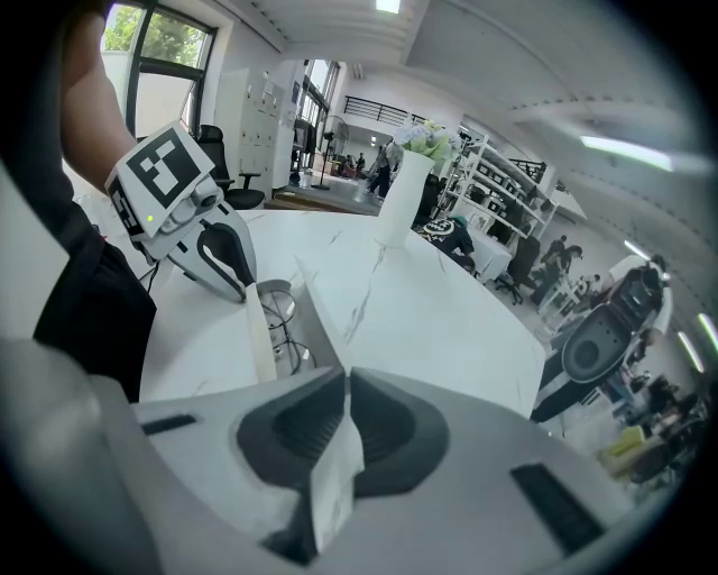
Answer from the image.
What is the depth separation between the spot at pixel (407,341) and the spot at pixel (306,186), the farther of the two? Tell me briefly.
The spot at pixel (306,186) is 2870 mm farther back.
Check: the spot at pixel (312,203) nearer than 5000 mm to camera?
Yep.
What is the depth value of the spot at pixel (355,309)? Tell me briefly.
245 mm from the camera.
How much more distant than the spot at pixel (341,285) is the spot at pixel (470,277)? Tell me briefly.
About 167 mm.
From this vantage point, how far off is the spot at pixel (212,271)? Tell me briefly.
Somewhere near 158 mm.
